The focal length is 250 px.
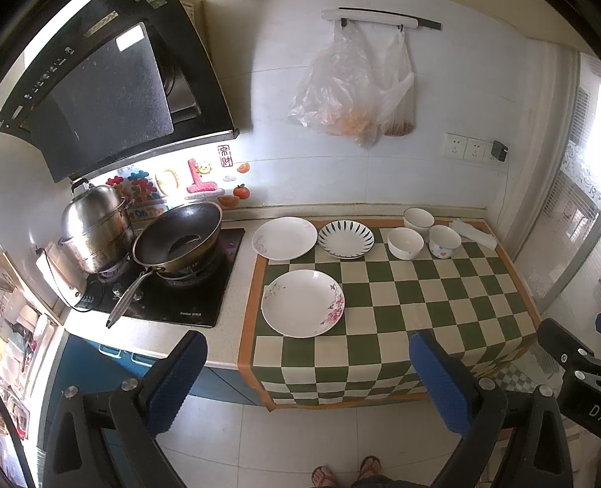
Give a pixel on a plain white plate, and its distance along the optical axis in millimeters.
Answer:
(285, 238), 814 millimeters

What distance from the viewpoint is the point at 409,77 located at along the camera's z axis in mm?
442

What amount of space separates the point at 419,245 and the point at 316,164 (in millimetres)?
413

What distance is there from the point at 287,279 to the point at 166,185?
0.60m

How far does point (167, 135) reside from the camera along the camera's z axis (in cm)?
60.5

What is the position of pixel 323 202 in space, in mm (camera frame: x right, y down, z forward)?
(81, -149, 868)

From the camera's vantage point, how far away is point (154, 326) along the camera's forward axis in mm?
588

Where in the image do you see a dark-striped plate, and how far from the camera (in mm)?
(347, 238), 790 mm

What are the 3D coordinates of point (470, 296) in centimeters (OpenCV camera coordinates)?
(48.9, 14.5, 57.0)

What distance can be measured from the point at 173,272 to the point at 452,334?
773 mm

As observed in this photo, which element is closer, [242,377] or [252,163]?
[242,377]

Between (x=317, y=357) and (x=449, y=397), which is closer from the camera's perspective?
(x=449, y=397)

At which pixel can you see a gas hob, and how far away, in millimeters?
(166,291), 674 millimeters

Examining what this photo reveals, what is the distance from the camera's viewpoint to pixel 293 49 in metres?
0.51

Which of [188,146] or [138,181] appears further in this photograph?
[138,181]

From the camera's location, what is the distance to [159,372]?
7.5 centimetres

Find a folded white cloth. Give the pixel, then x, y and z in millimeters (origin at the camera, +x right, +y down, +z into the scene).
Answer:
(474,233), at (641, -50, 747)

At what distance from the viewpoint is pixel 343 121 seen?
0.55m

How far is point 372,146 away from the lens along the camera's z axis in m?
0.71

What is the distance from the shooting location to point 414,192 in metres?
0.81

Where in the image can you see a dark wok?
[177, 238]

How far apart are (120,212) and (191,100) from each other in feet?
1.44

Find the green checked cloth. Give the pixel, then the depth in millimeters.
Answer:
[426,301], 583 millimeters
